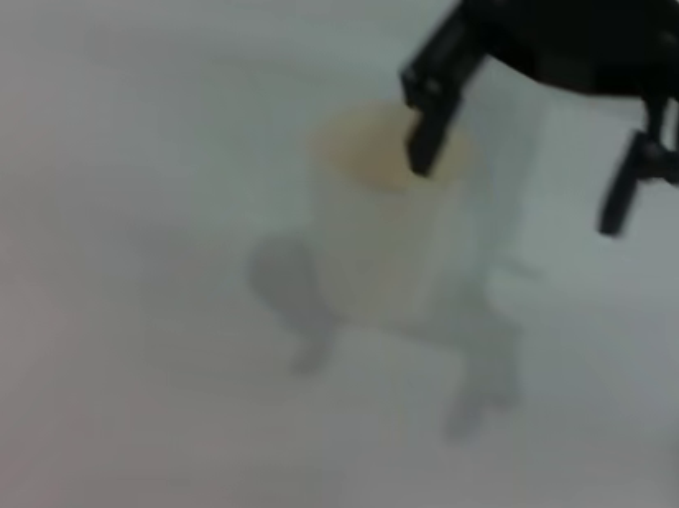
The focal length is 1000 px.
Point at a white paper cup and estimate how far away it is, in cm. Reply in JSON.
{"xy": [385, 237], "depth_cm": 39.9}
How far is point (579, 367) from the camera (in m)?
0.432
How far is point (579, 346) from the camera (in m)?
0.444
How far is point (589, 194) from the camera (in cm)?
54.9
